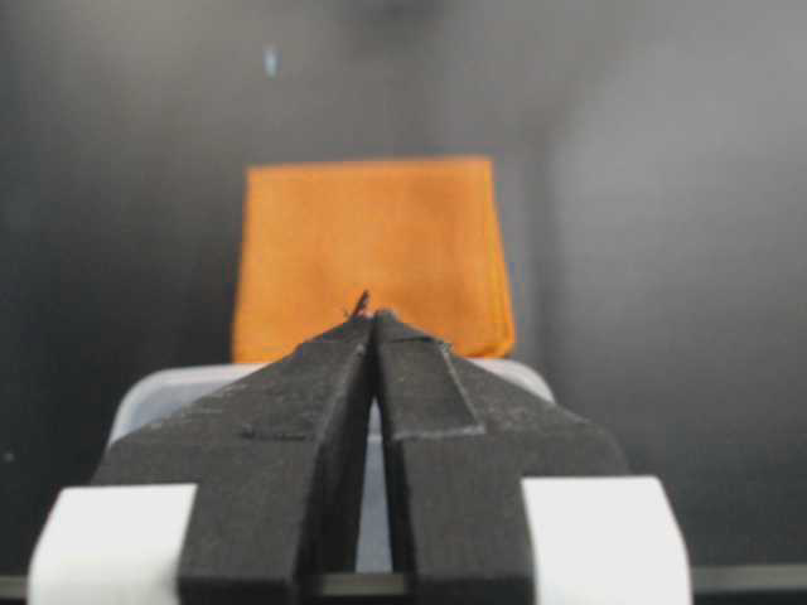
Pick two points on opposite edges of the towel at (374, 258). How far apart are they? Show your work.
Physical span ≈ 15.9 cm
Edge pixels: (242, 261), (503, 257)
Span in pixels = √((503 - 242)² + (261 - 257)²) = 261 px
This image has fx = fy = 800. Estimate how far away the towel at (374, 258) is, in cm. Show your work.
Depth = focal length × physical span / span in pixels = 800 × 15.9 / 261 = 48.7 cm
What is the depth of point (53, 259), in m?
0.502
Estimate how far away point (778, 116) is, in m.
0.540
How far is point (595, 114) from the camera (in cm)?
54.5
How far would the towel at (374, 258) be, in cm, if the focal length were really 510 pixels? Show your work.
Depth = focal length × physical span / span in pixels = 510 × 15.9 / 261 = 31.1 cm
